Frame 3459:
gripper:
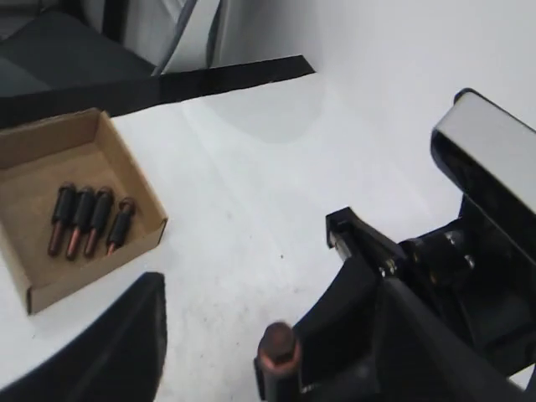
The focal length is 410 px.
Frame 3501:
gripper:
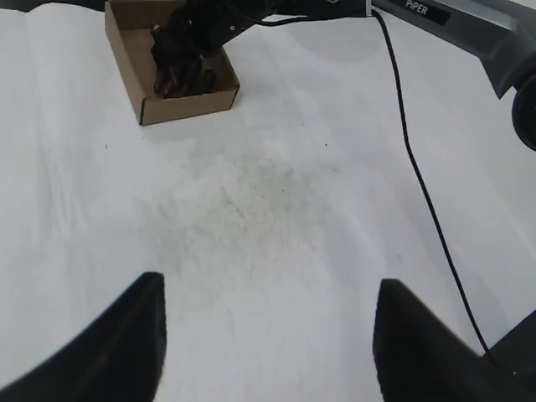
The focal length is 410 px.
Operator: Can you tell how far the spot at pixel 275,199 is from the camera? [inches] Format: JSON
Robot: {"value_in": 19.4}
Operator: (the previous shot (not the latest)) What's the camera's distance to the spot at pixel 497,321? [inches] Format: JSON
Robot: {"value_in": 7.6}
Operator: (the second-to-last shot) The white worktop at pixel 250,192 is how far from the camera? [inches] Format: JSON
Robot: {"value_in": 21.2}
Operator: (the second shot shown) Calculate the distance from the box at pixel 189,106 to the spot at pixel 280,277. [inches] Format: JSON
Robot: {"value_in": 8.9}
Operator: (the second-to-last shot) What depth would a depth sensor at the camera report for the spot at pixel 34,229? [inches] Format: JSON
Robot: {"value_in": 15.8}
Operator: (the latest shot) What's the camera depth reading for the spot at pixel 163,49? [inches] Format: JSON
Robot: {"value_in": 18.1}
